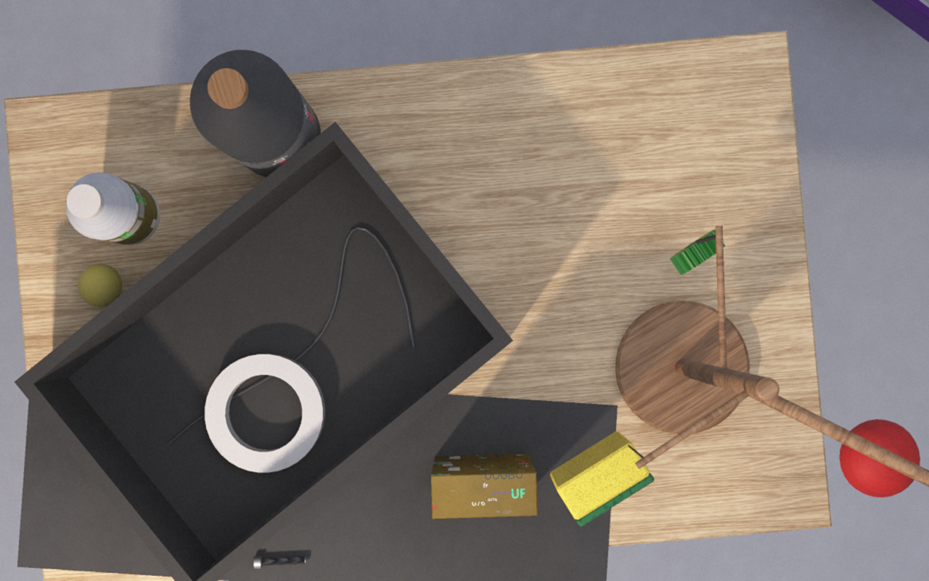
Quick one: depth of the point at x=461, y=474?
1.27 m
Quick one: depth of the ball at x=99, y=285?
1.40 m
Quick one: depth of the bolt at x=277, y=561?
1.43 m
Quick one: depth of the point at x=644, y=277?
1.44 m
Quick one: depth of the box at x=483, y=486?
1.27 m
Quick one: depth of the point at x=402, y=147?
1.45 m
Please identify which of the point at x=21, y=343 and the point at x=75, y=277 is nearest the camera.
The point at x=75, y=277
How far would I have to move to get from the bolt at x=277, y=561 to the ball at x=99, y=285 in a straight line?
0.32 m
